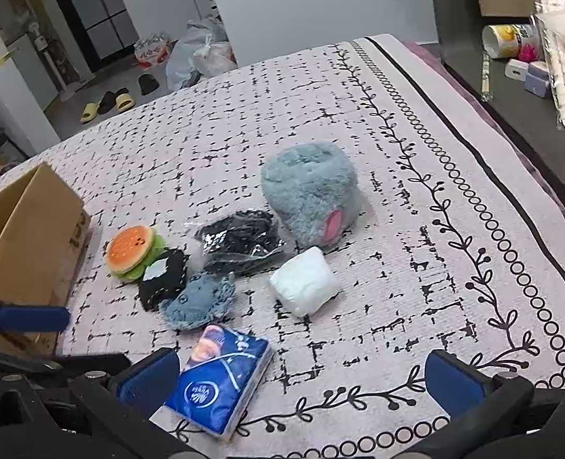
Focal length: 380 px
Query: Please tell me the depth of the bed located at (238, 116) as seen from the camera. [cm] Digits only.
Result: 51
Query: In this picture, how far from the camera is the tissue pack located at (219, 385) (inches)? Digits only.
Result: 9
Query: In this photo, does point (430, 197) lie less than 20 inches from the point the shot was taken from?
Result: yep
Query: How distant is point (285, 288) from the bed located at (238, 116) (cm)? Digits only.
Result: 33
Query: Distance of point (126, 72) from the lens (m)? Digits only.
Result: 2.52
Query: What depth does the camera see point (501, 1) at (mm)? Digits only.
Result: 495
